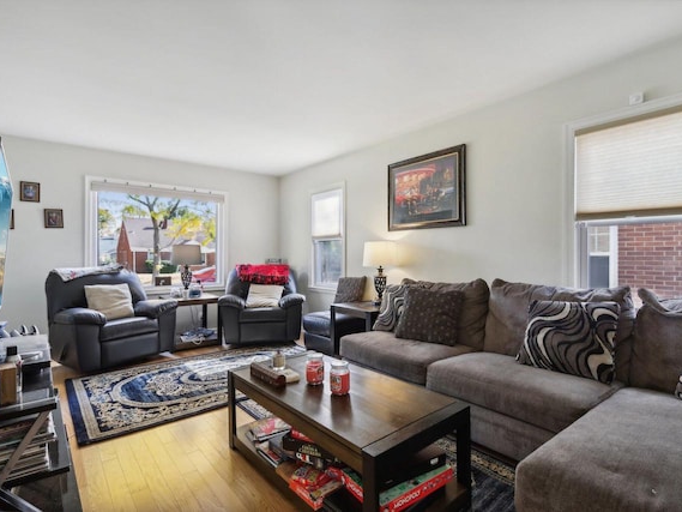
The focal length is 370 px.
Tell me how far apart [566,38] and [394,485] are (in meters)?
2.55

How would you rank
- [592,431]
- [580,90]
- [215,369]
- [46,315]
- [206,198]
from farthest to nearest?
1. [206,198]
2. [46,315]
3. [215,369]
4. [580,90]
5. [592,431]

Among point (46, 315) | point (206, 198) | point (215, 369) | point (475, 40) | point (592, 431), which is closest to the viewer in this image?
point (592, 431)

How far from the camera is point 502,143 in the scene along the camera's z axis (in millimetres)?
3012

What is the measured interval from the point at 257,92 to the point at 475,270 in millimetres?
2322

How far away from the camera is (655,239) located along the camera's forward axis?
7.59 ft

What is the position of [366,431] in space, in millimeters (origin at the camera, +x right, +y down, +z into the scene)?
(95, 650, 1370)

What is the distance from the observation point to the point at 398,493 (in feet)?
4.54

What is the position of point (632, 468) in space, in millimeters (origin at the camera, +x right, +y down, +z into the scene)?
(882, 642, 1093)

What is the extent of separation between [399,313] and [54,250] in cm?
384

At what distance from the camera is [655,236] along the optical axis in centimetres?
231

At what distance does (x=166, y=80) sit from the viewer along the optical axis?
2705mm

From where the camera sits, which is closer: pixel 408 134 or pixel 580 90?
pixel 580 90

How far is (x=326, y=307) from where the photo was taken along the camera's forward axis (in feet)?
16.2

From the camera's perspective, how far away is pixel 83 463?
199 centimetres

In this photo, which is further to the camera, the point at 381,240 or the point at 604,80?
the point at 381,240

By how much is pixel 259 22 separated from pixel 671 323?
2.68 m

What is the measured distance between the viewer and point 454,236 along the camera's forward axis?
11.0 feet

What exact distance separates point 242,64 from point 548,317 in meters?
2.49

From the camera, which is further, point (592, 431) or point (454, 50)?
point (454, 50)

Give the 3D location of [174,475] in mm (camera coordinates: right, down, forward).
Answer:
(-829, 1094, 1867)

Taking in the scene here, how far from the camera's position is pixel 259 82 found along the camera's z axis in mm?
2717

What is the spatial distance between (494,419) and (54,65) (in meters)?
3.46
